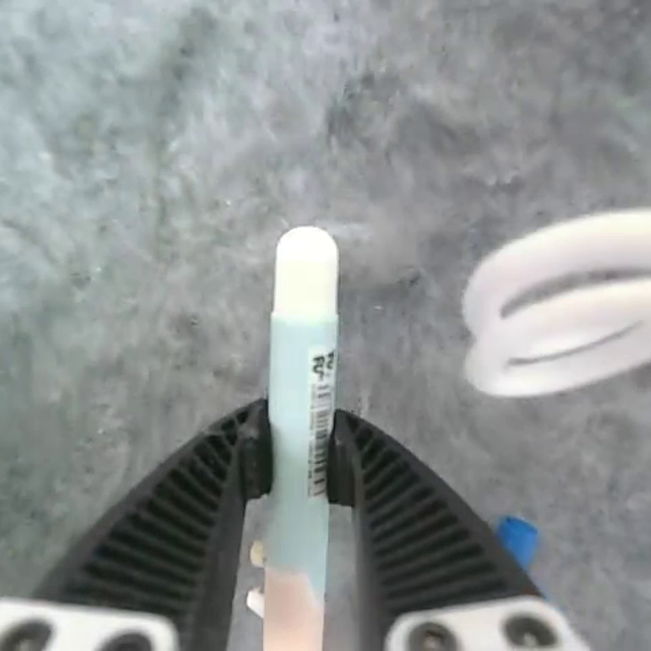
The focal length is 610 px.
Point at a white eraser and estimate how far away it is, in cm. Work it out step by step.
Pixel: (307, 254)
Edge pixels: (304, 317), (309, 227)
Size in pixels = sqrt((309 - 304)^2 + (317 - 227)^2) = 90 px
True size: about 1.8 cm
Distance from the camera = focal length * true size / size in pixels = 610 * 1.8 / 90 = 12.2 cm
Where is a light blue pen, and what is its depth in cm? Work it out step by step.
Pixel: (304, 356)
Edge pixels: (273, 438), (327, 439)
Size in pixels = sqrt((327 - 273)^2 + (439 - 438)^2) = 54 px
True size: about 1.1 cm
Distance from the camera = focal length * true size / size in pixels = 610 * 1.1 / 54 = 12.4 cm
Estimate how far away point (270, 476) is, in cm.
12.5
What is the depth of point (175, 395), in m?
0.158
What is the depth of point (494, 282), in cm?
15.7
